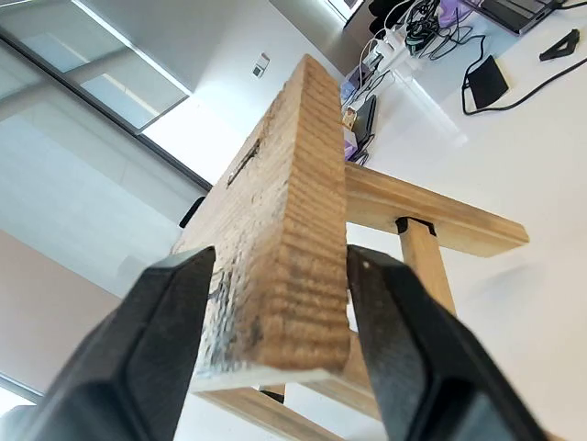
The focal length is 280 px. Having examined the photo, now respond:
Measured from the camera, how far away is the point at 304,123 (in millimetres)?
125

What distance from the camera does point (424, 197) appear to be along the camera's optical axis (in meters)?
0.168

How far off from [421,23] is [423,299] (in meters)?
1.043

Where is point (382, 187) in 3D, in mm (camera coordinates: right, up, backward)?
(53, 27, -157)

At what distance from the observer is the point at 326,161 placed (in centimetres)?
11.7

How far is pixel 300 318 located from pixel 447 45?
91.5 centimetres

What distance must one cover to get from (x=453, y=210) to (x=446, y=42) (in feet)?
2.629

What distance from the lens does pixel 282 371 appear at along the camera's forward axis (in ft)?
0.232

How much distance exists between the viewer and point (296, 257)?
8.4 cm

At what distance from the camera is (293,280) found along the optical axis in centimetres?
8.0

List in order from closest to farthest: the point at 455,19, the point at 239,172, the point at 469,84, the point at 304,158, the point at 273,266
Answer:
the point at 273,266
the point at 304,158
the point at 239,172
the point at 469,84
the point at 455,19

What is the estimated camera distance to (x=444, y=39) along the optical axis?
75.0 centimetres

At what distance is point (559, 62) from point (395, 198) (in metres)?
0.415

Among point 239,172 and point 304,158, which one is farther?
point 239,172

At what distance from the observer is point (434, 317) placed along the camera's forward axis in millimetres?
62

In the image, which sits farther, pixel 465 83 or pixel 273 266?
pixel 465 83

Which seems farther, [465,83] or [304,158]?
[465,83]

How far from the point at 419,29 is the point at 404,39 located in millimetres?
116

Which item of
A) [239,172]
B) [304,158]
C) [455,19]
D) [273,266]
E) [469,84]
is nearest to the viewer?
[273,266]

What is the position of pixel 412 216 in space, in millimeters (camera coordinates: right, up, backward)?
(75, 12, -170)

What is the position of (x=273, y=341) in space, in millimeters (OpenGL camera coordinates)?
(-4, -27, -71)

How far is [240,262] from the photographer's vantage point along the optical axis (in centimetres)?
10.4

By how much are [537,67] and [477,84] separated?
10.0 cm
